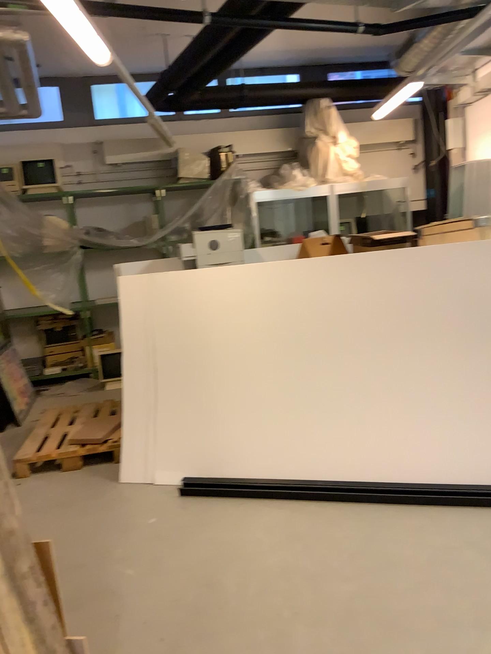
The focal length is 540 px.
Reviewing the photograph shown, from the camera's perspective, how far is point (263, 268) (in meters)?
3.42

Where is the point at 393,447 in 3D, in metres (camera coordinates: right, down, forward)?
(0.87, 0.74, 3.17)

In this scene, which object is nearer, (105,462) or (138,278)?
(138,278)

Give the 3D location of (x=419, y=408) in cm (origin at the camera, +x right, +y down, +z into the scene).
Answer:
(101, 51, 314)

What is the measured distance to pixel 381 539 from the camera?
8.74ft

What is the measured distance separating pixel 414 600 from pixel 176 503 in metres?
1.49

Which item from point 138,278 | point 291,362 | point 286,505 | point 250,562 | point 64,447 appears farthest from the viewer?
point 64,447

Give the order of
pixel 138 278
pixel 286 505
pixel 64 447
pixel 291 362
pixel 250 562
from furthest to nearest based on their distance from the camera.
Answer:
pixel 64 447 > pixel 138 278 > pixel 291 362 > pixel 286 505 > pixel 250 562

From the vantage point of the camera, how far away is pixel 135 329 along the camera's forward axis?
3680 mm

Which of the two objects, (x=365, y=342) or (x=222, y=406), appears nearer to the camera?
(x=365, y=342)

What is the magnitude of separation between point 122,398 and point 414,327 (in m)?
1.93

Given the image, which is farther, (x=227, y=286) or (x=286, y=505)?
(x=227, y=286)

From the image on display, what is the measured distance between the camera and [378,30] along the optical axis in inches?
162

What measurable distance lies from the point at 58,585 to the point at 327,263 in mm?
2215

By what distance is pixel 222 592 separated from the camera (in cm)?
238

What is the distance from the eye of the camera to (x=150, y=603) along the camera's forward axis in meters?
2.36

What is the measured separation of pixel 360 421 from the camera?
3.24 metres

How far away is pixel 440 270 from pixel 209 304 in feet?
4.66

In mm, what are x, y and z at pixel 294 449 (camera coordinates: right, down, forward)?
(306, 801, 3348)

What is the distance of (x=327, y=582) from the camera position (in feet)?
7.84

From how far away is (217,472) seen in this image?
3.47 metres

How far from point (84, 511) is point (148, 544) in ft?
2.00

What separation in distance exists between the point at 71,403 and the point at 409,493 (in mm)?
3170
